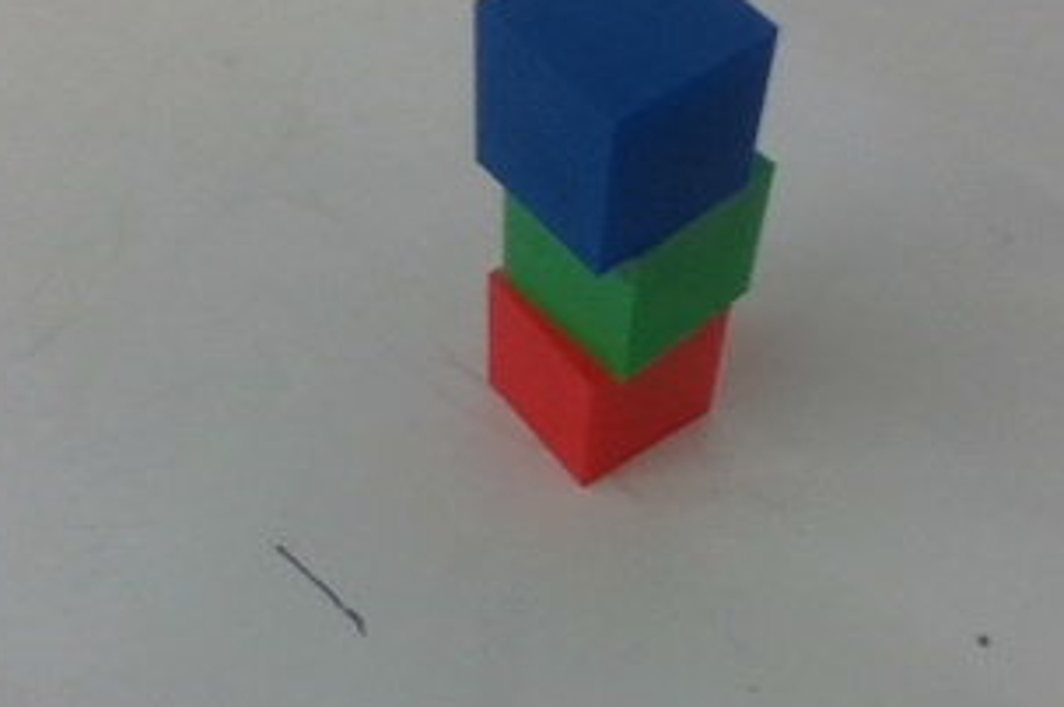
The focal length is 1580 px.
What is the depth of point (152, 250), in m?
0.520
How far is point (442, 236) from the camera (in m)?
0.525
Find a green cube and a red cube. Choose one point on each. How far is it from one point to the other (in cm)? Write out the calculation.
Green cube: at (631, 309), depth: about 40.7 cm
Red cube: at (600, 418), depth: about 45.1 cm
Offset in the image plane: about 2.5 cm
Depth offset = 45.1 - 40.7 = 4.4 cm
Straight-line distance = sqrt(offset in the image plane^2 + depth offset^2) = sqrt(2.5^2 + 4.4^2) = 5.1 cm
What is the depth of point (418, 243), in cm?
52.3
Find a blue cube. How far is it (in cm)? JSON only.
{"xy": [624, 50], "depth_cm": 36.3}
